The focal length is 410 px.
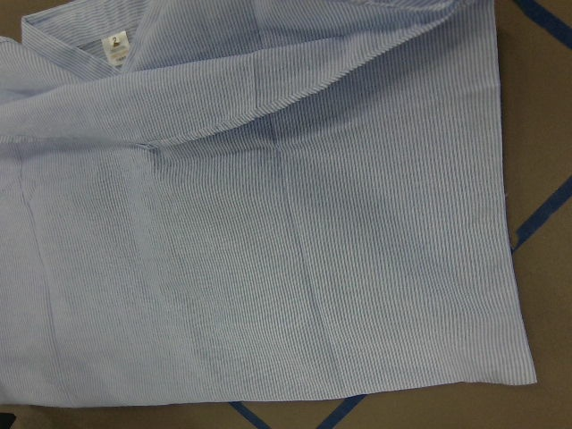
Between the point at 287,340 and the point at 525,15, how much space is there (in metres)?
0.288

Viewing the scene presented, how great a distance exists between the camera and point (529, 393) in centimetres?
30.6

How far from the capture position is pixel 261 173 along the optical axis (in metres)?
0.315

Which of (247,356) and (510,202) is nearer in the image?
(510,202)

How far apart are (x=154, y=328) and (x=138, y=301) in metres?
0.028

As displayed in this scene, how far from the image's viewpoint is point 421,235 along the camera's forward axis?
0.966 feet

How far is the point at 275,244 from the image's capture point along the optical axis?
1.059 feet

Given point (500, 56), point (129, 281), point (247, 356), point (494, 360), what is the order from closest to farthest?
point (500, 56) → point (494, 360) → point (247, 356) → point (129, 281)

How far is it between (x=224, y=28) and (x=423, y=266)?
223mm

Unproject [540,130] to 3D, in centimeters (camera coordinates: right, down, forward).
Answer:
(17.2, -5.6, 28.0)

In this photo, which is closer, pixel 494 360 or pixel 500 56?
pixel 500 56

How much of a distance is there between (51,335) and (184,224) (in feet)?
0.668

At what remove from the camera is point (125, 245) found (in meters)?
0.368

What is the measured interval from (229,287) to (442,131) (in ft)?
0.662

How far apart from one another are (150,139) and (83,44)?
104 mm

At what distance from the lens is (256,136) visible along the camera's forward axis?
1.016 feet

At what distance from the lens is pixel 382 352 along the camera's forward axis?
0.317 metres

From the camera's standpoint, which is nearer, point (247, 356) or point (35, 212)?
point (247, 356)

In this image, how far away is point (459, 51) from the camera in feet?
0.902

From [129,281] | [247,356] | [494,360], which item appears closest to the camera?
[494,360]

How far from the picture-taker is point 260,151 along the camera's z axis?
313mm

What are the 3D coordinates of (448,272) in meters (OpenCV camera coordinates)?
(0.115, 0.042, 0.296)

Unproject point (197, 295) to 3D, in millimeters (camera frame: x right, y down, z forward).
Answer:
(-75, 69, 349)
